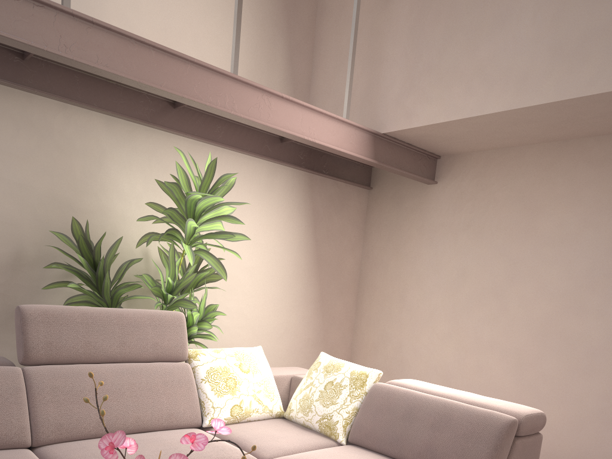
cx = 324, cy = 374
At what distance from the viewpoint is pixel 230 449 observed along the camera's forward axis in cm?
242

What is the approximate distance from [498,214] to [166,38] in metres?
2.51

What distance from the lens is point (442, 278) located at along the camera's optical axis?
425 cm

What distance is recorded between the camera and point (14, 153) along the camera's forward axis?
295 centimetres

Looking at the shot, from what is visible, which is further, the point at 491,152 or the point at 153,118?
the point at 491,152

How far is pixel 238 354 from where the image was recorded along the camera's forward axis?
2.97m

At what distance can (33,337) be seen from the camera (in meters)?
2.32

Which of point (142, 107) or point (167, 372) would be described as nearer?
point (167, 372)

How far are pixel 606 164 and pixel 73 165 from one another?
321 centimetres

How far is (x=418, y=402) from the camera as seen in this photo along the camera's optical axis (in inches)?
100

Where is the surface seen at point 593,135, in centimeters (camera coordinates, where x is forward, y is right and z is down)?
(337, 167, -148)

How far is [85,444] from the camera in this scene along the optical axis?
7.49 feet

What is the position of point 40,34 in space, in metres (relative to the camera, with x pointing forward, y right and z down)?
(2.33, -1.22, -1.46)

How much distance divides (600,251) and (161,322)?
2.67 m

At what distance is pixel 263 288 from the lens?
4.21 meters

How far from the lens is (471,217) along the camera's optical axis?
13.3 feet

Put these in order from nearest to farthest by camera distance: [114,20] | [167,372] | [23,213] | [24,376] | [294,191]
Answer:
[24,376], [167,372], [23,213], [114,20], [294,191]

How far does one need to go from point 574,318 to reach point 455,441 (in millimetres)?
1726

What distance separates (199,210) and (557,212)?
2.31 meters

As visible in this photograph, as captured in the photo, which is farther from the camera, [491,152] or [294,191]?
[294,191]

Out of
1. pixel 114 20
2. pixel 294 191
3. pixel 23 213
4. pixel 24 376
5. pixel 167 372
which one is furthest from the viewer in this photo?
pixel 294 191

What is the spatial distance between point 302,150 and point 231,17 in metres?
0.99

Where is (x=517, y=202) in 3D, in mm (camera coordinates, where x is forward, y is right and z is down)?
(3774, 1344, -1194)
